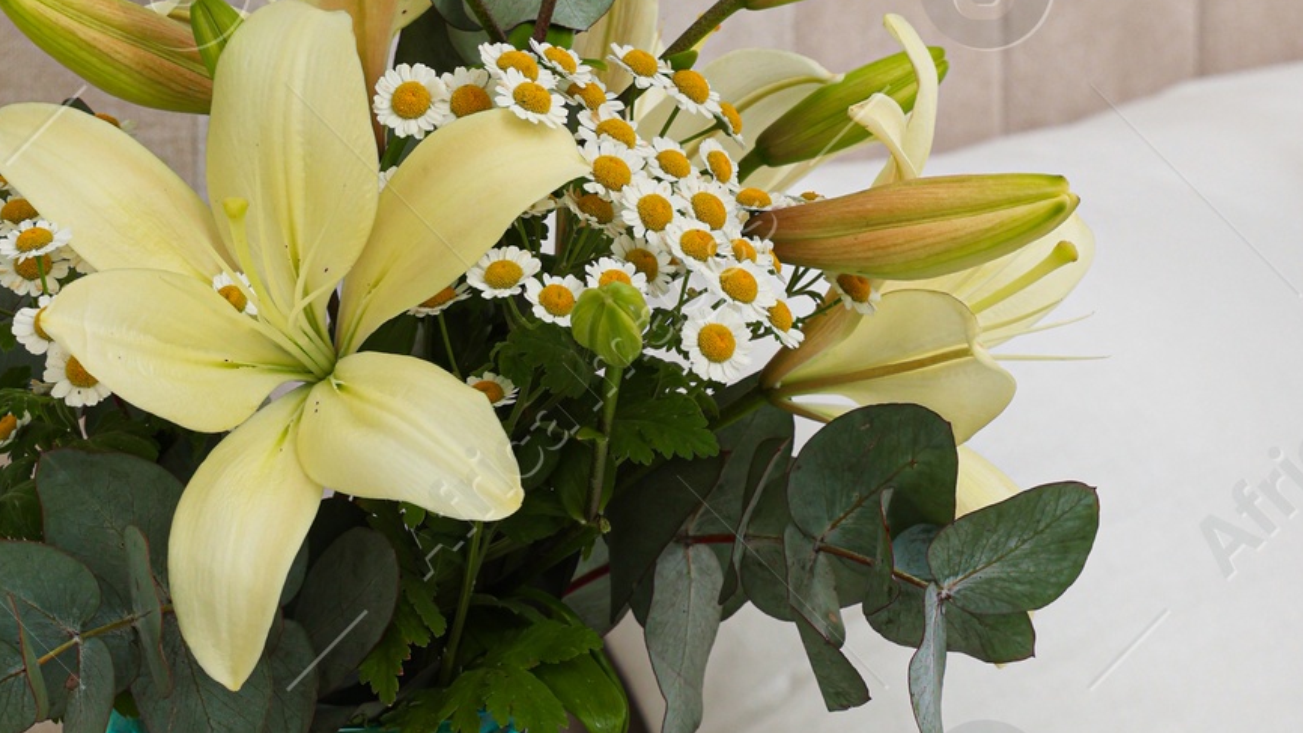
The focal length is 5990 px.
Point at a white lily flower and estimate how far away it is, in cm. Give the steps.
Pixel: (300, 289)
Endpoints: (242, 681), (271, 8)
Size in pixels = √((271 - 242)² + (681 - 8)²) = 674 px
Real size ≈ 17.8 cm
Depth = focal length · real size / size in pixels = 5990 · 17.8 / 674 = 158.2 cm
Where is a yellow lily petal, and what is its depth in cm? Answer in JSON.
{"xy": [292, 157], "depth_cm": 159.1}
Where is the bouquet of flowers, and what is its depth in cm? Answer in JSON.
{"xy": [387, 312], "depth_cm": 160.1}
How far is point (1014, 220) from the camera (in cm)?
164.6
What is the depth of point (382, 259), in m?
1.603
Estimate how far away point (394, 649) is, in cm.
164.0
